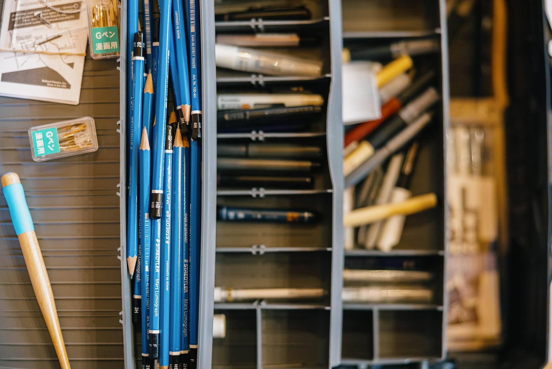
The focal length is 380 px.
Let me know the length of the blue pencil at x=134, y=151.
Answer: about 174 mm
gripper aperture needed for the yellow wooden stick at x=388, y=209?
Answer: about 10 mm
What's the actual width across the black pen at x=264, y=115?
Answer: about 11 mm
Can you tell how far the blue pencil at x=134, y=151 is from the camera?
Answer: about 276 mm
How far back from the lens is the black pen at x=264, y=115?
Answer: about 300 mm
